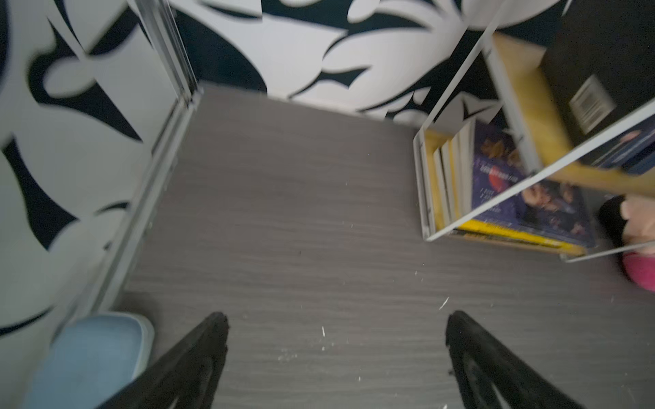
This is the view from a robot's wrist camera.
**Question:** State the lateral offset of the dark book @ (599,58) with respect to the gripper tips. Roughly is fine.
**Answer:** Right 229 mm

**Question:** How far must the end effector move forward until its tips are level with the dark book @ (599,58)? Roughly is fine.
**Answer:** 160 mm

